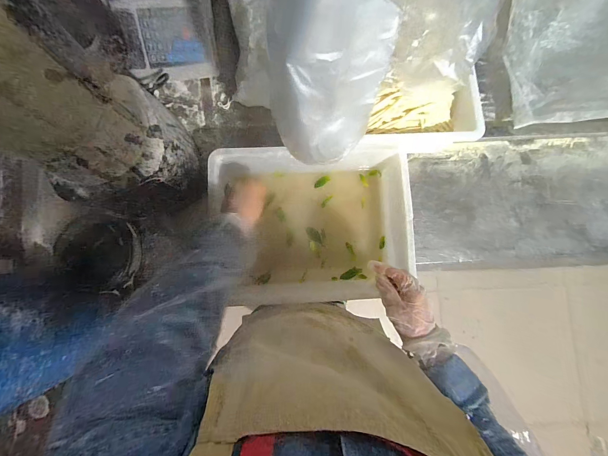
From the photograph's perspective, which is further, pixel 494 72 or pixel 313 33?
pixel 494 72

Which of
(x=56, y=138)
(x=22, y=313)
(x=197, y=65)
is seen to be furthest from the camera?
(x=197, y=65)

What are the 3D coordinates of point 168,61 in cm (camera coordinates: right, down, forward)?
(-26.9, -33.2, 56.4)

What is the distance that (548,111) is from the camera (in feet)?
1.894

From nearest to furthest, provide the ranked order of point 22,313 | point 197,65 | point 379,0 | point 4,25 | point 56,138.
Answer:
point 4,25
point 379,0
point 56,138
point 22,313
point 197,65

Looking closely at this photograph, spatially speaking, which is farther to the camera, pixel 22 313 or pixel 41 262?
pixel 41 262

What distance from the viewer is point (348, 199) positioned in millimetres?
591

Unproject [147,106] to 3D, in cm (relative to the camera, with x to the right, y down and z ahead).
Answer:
(-22.9, -17.8, 41.7)

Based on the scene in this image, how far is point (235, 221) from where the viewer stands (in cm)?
41.4

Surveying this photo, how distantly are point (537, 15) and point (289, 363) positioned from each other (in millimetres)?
835

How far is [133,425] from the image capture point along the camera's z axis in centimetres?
21.5

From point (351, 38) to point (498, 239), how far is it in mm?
548

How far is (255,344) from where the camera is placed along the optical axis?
0.337 metres

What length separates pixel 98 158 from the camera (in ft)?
1.158

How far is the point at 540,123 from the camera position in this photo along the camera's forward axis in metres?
0.583

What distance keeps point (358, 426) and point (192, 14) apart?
2.222 feet

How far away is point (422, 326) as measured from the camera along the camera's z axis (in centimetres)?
37.6

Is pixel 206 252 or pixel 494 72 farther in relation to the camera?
pixel 494 72

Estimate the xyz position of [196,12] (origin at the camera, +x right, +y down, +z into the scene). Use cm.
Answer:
(-20.0, -40.1, 52.6)

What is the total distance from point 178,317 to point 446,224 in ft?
1.805

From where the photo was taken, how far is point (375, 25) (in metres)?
0.282

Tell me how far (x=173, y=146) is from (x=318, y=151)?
23.5 cm

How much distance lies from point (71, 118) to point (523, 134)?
0.775 m
